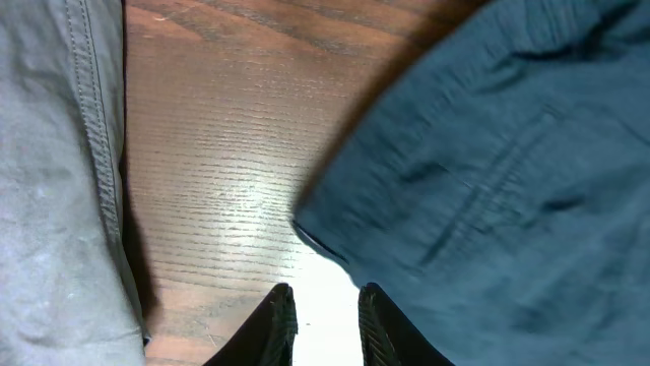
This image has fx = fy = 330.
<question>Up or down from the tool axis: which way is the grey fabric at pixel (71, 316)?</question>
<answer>down</answer>
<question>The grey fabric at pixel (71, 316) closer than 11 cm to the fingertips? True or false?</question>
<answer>false</answer>
